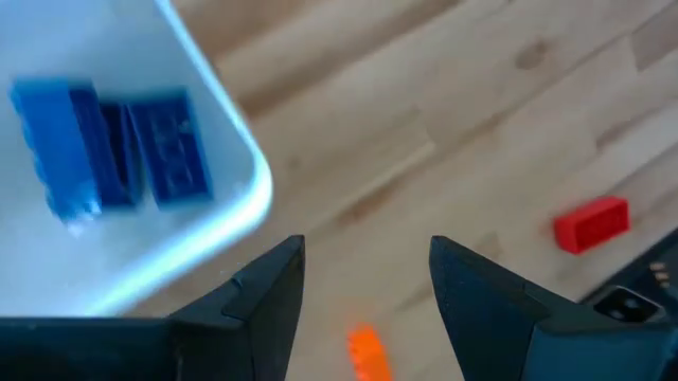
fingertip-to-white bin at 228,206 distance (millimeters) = 152
